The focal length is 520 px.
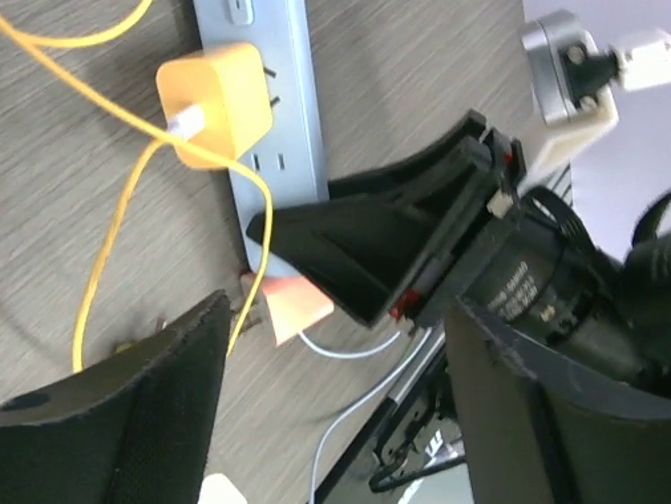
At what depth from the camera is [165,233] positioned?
0.254 m

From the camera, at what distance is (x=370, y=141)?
1.131 feet

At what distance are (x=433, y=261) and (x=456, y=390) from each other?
0.336 feet

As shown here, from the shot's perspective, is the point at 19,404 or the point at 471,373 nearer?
the point at 19,404

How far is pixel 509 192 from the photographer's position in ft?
0.680

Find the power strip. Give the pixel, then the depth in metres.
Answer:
(278, 12), 0.214 metres

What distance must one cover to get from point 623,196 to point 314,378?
17.76 inches

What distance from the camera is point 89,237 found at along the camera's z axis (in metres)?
0.229

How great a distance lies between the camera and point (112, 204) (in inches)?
9.13

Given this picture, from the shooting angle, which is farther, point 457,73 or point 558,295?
point 457,73

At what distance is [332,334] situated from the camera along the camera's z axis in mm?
367

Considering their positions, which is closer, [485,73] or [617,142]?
[485,73]

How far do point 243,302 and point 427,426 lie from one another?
26.3 cm

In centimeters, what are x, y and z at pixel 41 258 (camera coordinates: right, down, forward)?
(-12.0, 0.3, 21.7)

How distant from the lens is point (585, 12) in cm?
46.3

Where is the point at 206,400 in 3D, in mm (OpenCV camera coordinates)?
(-30, 35, 124)

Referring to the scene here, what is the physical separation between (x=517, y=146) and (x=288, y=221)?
110mm

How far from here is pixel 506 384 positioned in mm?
94
